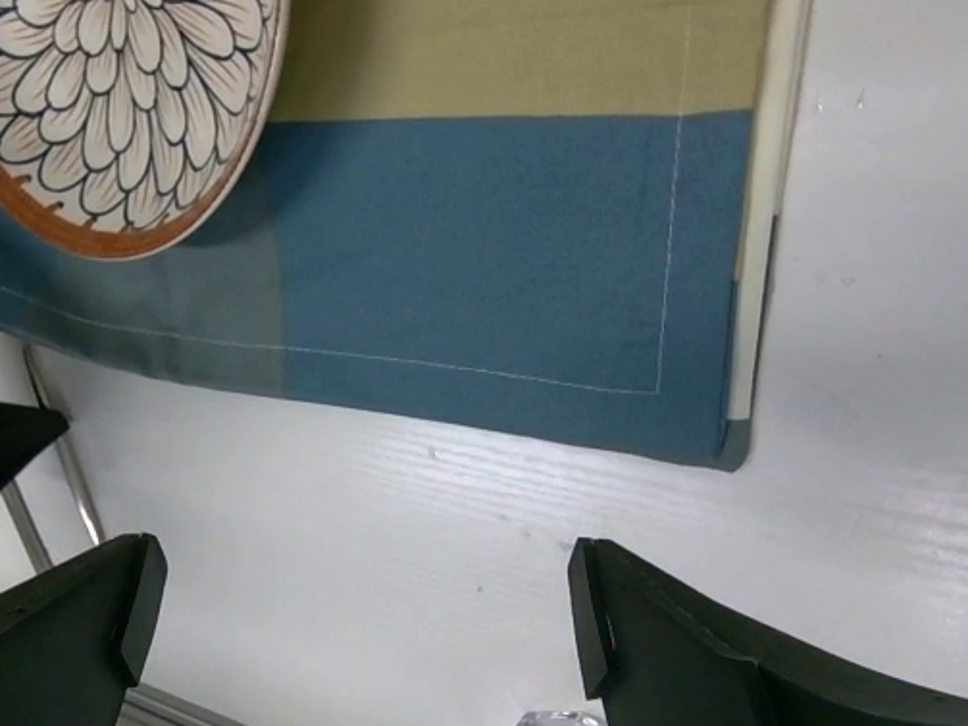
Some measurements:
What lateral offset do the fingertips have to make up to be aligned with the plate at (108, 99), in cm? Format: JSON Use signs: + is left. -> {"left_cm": 11.4}
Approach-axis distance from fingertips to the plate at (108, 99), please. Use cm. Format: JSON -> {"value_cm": 23.3}
